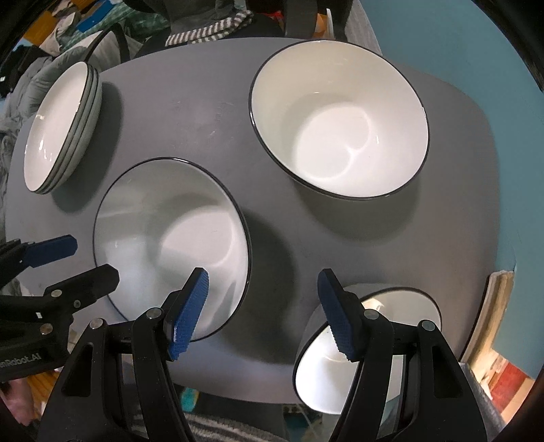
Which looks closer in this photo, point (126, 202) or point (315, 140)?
point (126, 202)

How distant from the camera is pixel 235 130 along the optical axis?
15.4cm

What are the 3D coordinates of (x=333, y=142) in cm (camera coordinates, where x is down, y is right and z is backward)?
(-5.7, 5.1, -14.0)

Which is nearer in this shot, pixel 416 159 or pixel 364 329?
pixel 364 329

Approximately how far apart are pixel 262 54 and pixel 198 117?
0.289ft

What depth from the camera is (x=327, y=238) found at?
0.490ft

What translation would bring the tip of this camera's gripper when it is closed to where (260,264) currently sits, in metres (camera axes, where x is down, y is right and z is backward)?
(-0.004, -0.003, -0.023)

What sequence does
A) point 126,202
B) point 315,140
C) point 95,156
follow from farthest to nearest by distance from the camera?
point 95,156
point 315,140
point 126,202

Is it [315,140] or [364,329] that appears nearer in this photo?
[364,329]

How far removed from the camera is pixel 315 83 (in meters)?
0.12

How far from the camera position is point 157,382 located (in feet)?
0.13

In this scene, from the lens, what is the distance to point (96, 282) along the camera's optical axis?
80 millimetres

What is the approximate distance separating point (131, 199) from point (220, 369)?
0.16 m

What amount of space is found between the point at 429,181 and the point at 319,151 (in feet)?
0.36

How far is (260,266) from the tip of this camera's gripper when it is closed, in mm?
24

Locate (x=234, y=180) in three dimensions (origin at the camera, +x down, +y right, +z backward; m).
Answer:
(-0.030, -0.021, -0.154)

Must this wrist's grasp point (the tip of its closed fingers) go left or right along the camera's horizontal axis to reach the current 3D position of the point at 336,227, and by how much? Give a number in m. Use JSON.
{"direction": "right", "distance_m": 0.053}

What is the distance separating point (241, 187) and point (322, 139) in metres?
0.07

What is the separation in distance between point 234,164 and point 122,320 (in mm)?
189

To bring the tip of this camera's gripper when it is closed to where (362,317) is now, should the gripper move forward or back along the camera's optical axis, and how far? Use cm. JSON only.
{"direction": "back", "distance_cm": 6.0}

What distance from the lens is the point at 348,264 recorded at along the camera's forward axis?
0.486 ft

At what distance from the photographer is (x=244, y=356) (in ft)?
0.50

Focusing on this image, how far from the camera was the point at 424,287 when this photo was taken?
143 mm

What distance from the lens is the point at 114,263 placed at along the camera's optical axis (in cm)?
11.3

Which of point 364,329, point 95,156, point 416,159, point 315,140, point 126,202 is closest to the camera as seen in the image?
point 364,329

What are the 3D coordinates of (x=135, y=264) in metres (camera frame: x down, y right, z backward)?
(0.032, -0.092, -0.130)
